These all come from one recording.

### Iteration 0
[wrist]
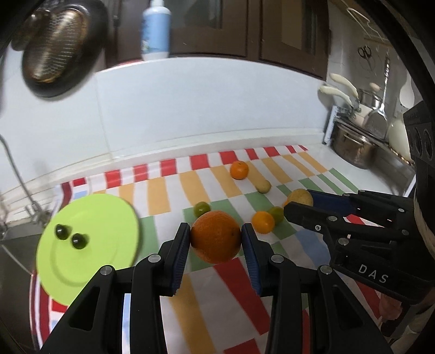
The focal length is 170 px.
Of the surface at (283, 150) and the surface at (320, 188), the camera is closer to the surface at (320, 188).
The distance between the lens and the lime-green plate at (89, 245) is 20.1 cm.
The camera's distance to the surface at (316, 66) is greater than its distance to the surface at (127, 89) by 17.1 cm.

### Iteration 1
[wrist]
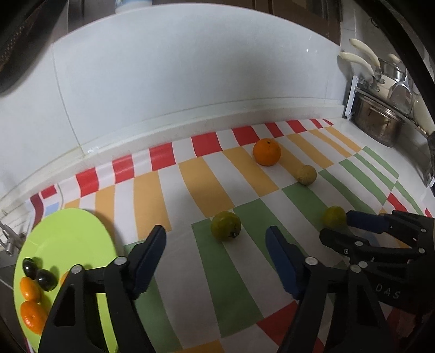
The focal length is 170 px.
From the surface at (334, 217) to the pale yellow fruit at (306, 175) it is 7.1 cm.
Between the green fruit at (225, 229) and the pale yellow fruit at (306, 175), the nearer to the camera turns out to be the green fruit.
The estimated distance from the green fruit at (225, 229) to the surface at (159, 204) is 9.2 cm.

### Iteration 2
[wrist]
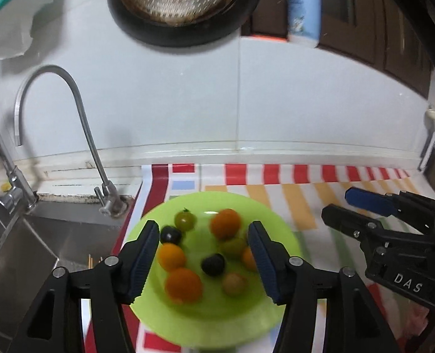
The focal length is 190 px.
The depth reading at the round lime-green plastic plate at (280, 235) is 23.5 cm.
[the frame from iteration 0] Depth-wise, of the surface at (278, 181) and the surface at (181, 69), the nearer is the surface at (181, 69).
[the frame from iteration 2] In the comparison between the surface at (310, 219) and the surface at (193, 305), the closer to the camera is the surface at (193, 305).
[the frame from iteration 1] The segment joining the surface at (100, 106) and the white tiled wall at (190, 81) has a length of 14.4 cm.
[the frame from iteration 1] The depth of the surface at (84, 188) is 21.1 cm.
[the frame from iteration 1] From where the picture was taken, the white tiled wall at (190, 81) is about 22.3 cm away.
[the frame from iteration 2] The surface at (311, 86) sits 28.4 cm from the camera.
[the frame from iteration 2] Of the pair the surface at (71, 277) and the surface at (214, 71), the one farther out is the surface at (214, 71).
